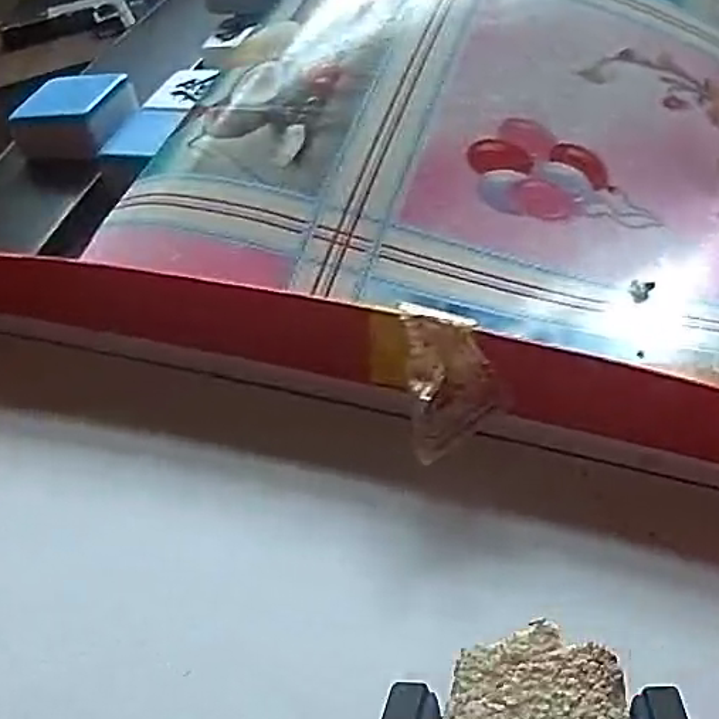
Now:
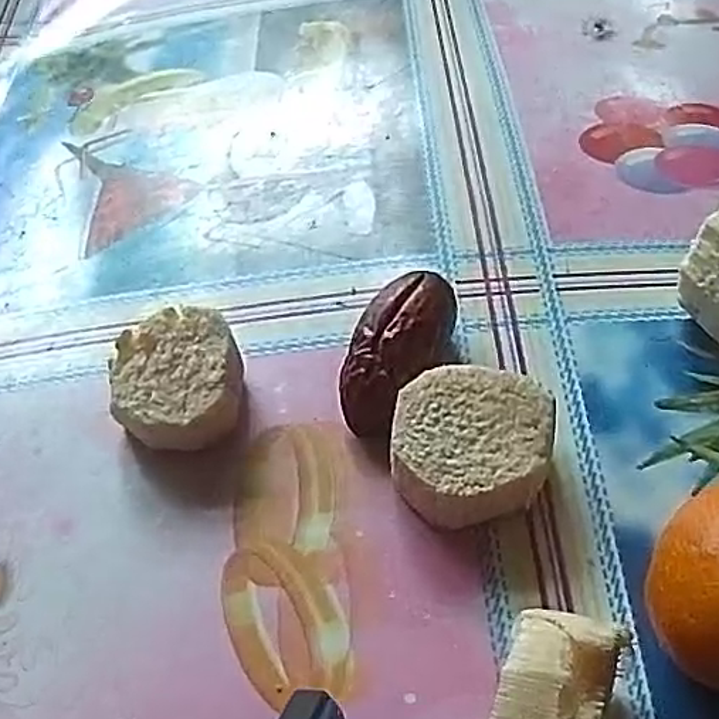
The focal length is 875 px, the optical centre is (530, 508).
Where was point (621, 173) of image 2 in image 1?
out of view
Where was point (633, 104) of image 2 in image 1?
out of view
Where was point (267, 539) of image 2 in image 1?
out of view
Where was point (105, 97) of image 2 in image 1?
out of view
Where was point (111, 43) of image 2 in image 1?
out of view
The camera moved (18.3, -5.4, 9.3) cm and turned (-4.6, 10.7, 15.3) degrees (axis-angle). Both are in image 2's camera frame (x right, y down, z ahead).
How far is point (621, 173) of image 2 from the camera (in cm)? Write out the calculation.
Same point in image 1: out of view, so can't triangulate
Depth ~ 19.5 cm
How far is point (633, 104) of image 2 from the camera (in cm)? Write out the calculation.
Same point in image 1: out of view, so can't triangulate
Depth ~ 21.0 cm
